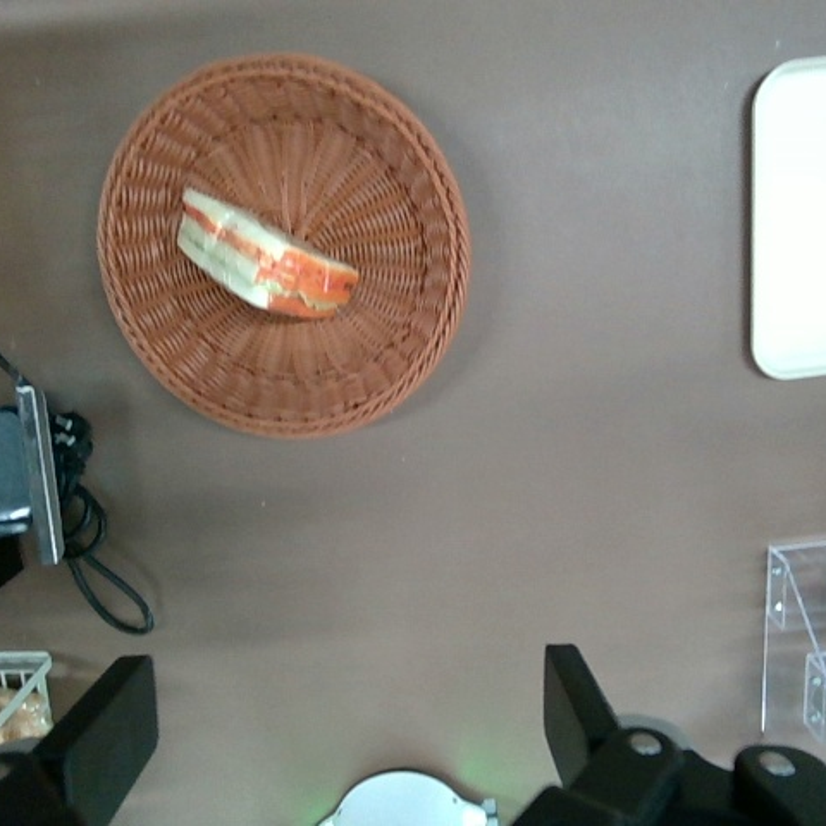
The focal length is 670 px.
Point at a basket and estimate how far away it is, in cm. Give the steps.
Location: (291, 138)
Opposite edges: (283, 55), (283, 436)
Apparent size = 436 - 55 = 381 px
Physical size ≈ 29.2 cm
Distance from the camera = focal length · physical size / apparent size = 670 · 29.2 / 381 = 51.3 cm
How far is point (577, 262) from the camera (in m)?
0.588
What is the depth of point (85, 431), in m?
0.594
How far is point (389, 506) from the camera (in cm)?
63.7
